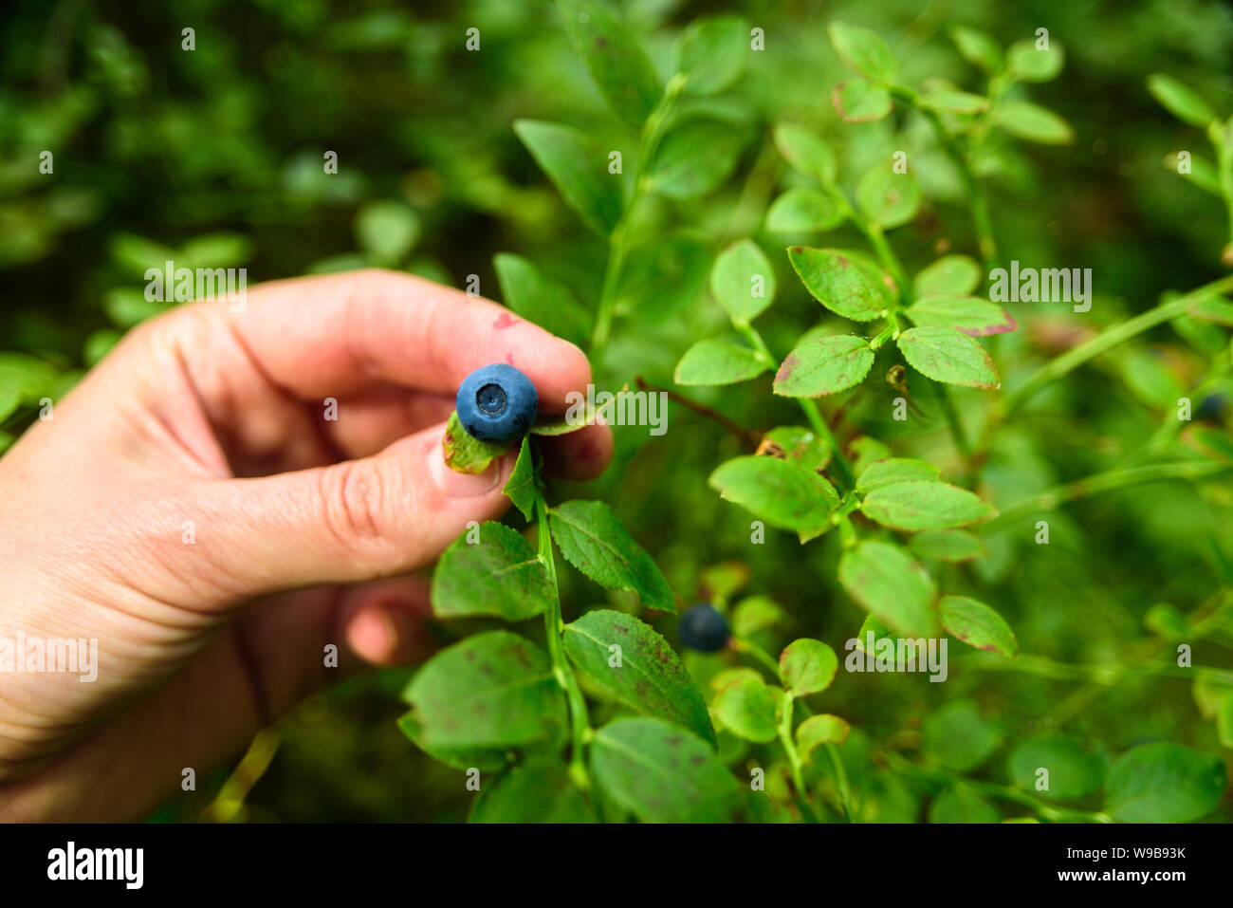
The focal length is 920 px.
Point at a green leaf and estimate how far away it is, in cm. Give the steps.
Location: (487, 694)
Endpoints: (407, 698), (560, 691)
Size in the image = sqrt((560 - 407)**2 + (698 - 691)**2) = 153 px
Physical size ~ 1.7 cm
Depth = focal length * physical size / size in the image = 920 * 1.7 / 153 = 10.2 cm
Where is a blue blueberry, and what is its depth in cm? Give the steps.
Location: (497, 403)
Endpoints: (457, 397), (537, 411)
Size in the image = sqrt((537 - 457)**2 + (411 - 397)**2) = 81 px
Physical size ~ 1.2 cm
Depth = focal length * physical size / size in the image = 920 * 1.2 / 81 = 13.6 cm
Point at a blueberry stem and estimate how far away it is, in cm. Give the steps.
Location: (558, 650)
Endpoints: (535, 468), (584, 788)
Size in the image = sqrt((584 - 535)**2 + (788 - 468)**2) = 324 px
Physical size ~ 4.1 cm
Depth = focal length * physical size / size in the image = 920 * 4.1 / 324 = 11.6 cm
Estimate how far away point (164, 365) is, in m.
0.195
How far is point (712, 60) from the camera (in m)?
0.176
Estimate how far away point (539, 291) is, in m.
0.171
